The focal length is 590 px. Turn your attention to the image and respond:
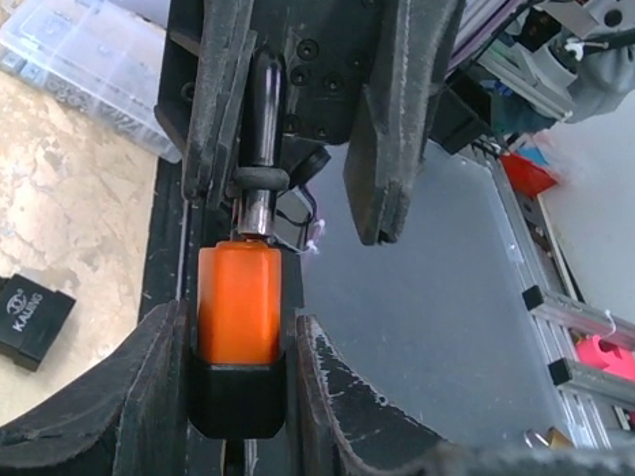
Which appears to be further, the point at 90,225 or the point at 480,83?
the point at 480,83

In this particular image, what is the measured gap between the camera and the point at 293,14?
16.8cm

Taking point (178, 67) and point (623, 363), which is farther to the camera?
point (623, 363)

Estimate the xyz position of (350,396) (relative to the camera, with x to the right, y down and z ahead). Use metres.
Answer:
(0.005, 0.024, 0.090)

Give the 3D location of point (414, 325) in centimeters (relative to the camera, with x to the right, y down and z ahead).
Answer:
(10.5, 9.7, 66.3)

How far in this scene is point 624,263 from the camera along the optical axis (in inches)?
102.54

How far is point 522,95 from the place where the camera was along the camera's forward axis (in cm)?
135.2

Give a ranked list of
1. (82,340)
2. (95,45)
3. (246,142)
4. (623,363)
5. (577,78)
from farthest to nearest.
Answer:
(577,78)
(623,363)
(95,45)
(82,340)
(246,142)

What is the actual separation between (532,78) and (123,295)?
46.01 inches

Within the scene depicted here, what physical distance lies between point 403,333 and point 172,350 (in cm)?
55.2

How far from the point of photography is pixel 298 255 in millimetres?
611

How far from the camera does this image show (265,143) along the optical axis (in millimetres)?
142

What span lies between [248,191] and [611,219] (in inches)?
114.27

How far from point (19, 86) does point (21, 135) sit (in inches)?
2.39

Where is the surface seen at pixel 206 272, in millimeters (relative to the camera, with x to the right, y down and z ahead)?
(-25, 8, 130)

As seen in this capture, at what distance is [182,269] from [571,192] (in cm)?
277.2

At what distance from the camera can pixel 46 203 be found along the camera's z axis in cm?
47.0

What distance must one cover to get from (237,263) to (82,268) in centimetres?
37.1

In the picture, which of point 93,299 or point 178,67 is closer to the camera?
point 178,67

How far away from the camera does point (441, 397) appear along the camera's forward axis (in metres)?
0.623

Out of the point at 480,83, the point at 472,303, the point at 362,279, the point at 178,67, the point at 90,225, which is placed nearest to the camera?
the point at 178,67

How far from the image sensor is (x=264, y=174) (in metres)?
0.139

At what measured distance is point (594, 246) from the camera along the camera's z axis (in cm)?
274.6
